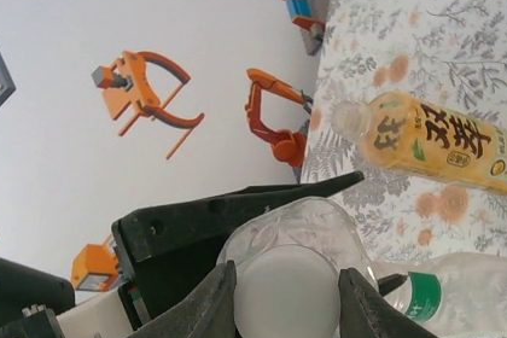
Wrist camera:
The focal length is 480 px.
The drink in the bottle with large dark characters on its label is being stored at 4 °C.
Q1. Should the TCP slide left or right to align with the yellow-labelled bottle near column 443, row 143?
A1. right

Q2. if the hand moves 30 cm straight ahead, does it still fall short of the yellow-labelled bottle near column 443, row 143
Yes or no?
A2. no

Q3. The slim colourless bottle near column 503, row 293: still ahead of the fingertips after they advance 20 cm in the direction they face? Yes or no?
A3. no

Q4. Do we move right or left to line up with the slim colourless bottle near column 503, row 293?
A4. right

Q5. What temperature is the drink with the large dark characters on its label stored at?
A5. 4 °C

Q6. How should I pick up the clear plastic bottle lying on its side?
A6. Grip it gently around the middle so the thin plastic doesn't crumple.

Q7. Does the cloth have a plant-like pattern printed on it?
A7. Yes, it does

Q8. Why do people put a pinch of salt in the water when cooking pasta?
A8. The salt seasons the pasta as it absorbs the water.

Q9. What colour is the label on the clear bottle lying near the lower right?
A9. Green

